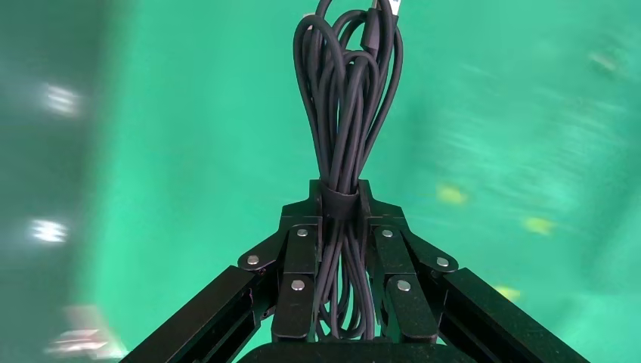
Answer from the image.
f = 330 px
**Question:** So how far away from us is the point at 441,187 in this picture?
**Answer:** ~261 millimeters

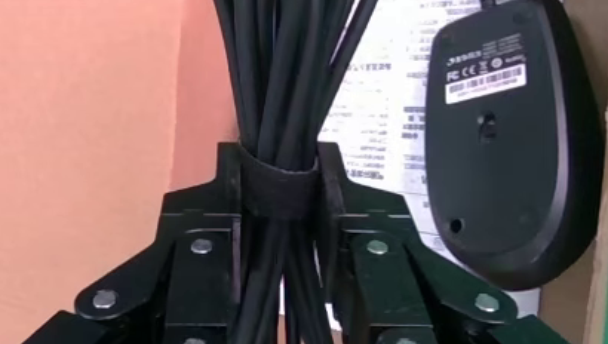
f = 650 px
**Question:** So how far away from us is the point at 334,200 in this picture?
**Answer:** ~139 millimeters

